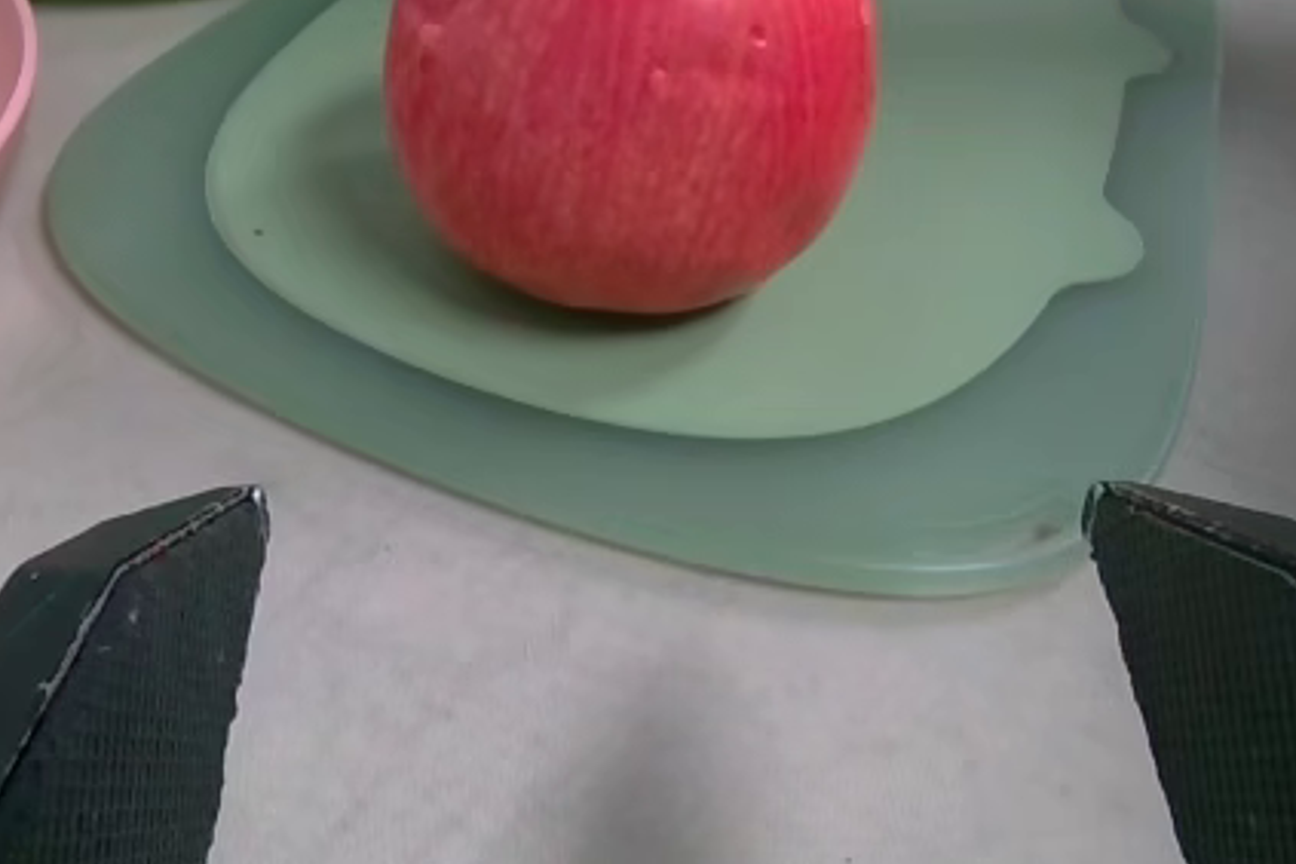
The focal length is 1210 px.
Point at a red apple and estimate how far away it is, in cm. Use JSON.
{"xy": [632, 53], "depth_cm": 15.9}
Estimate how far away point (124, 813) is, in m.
0.073
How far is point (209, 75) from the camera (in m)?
0.248
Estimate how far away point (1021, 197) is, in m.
0.241
